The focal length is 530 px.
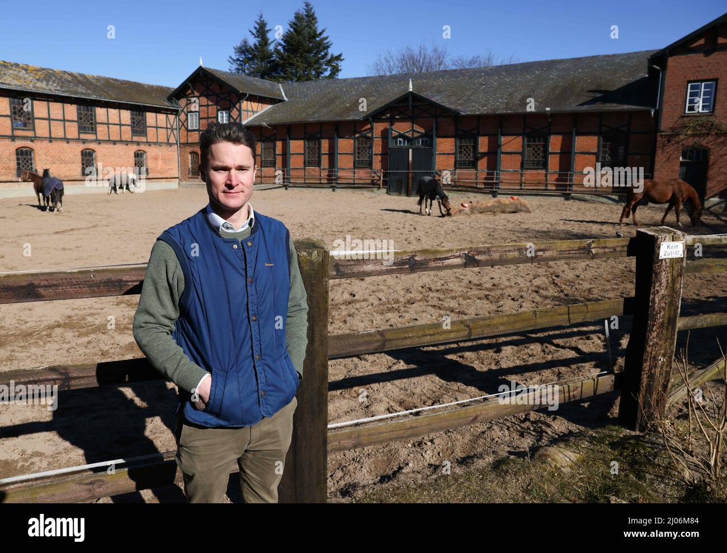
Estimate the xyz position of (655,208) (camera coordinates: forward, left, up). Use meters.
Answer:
(20.38, -11.33, 2.63)

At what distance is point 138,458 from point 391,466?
1.73 metres

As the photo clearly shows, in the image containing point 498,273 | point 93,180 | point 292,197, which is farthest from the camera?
point 93,180

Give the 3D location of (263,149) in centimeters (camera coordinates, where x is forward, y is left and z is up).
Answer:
(3322, 631, 801)

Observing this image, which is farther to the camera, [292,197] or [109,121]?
[109,121]

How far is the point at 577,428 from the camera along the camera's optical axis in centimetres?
405

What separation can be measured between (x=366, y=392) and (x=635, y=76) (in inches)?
999

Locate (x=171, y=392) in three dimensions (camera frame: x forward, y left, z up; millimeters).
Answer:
(4723, 1721, -1043)

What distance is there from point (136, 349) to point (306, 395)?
3.84 meters

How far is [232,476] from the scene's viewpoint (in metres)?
3.25

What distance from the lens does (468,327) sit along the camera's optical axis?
134 inches

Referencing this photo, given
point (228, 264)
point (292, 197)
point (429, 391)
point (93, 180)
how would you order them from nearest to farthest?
point (228, 264) → point (429, 391) → point (292, 197) → point (93, 180)

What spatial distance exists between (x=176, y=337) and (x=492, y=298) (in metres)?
6.08

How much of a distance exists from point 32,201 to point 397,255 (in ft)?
85.6

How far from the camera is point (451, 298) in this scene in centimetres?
759

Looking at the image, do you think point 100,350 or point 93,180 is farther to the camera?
point 93,180

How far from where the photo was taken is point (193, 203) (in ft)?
77.0

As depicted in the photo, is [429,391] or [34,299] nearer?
[34,299]

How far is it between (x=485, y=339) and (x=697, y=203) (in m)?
12.1

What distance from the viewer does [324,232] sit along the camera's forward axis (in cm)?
1299

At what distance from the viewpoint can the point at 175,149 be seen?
35.9 metres

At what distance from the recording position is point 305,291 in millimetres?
2387

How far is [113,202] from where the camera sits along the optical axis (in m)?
23.3
